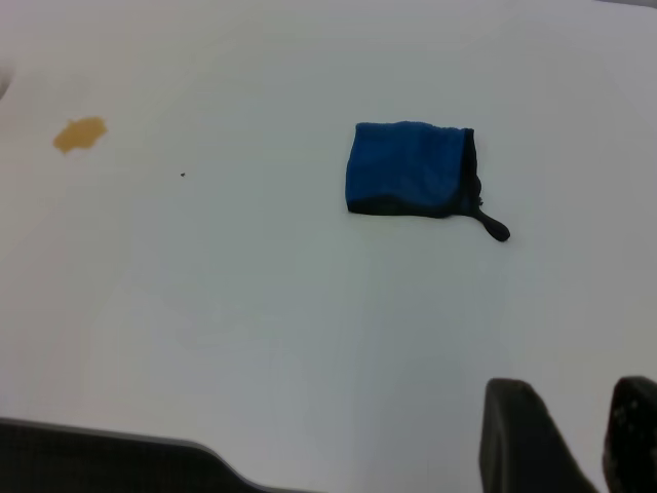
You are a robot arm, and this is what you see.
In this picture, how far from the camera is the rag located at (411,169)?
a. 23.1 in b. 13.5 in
a. 23.1 in
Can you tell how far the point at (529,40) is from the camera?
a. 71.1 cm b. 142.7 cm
a. 71.1 cm
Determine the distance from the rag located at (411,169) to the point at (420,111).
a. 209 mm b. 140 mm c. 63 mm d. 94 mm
d. 94 mm
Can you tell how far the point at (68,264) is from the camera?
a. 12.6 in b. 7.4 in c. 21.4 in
c. 21.4 in
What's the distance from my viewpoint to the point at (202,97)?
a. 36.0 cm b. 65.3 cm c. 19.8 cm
b. 65.3 cm
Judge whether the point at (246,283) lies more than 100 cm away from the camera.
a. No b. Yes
a. No
